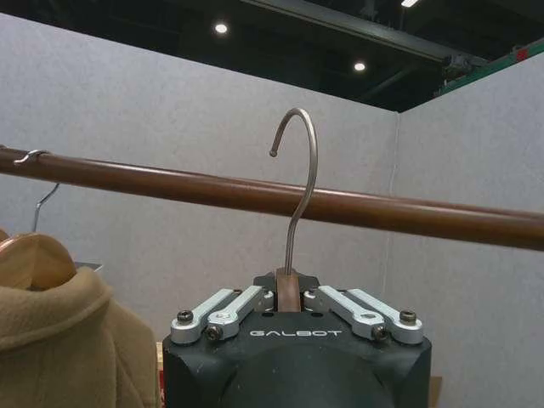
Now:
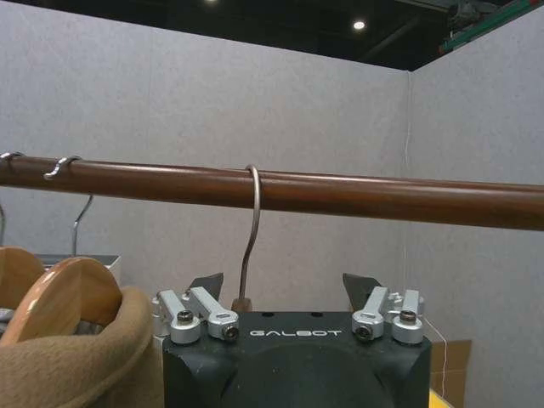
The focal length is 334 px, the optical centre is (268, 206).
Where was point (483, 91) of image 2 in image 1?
[462, 136]
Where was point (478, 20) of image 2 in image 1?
[469, 72]
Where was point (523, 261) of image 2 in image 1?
[491, 299]
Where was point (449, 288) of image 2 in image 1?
[423, 323]
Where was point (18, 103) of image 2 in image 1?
[23, 111]
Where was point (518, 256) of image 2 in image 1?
[488, 294]
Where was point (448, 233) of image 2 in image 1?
[425, 268]
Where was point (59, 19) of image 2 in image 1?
[73, 39]
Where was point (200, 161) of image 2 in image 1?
hidden
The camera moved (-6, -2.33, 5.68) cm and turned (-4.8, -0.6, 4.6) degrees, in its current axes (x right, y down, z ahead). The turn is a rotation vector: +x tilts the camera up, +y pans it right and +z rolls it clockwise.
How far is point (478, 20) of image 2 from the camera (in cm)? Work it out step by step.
Same point in image 1: (469, 72)
Lens distortion: small
With the camera's turn undone = (469, 72) rotated by (4.8, 0.6, -4.6) degrees = (469, 20)
Disparity in x = 469 - 478 = -9 px, too small to triangulate
Depth by eye ≈ 371.6 cm
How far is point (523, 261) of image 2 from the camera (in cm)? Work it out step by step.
Same point in image 1: (491, 299)
Lens distortion: small
With the camera's turn undone = (491, 299) rotated by (4.8, 0.6, -4.6) degrees = (498, 252)
Disparity in x = 498 - 523 = -25 px
Pixels from centre = 498 - 268 = 230 px
Depth = (focal length × move right - pixels from centre × move ahead) / disparity = (334 × (-6) - 230 × 5.68) / (-25) = (-2004 - 1306.4) / (-25) = -3310.4 / (-25) = 132.4 cm
